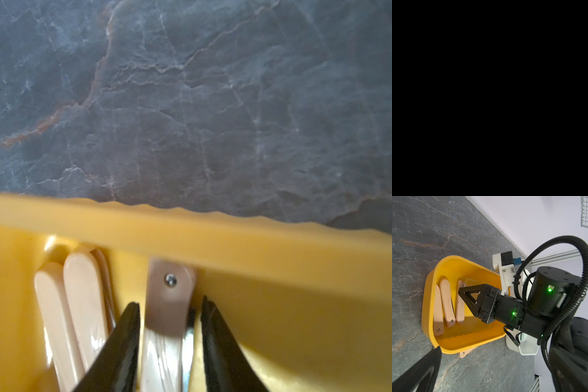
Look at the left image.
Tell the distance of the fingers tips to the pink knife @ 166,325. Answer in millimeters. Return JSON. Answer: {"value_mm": 8}
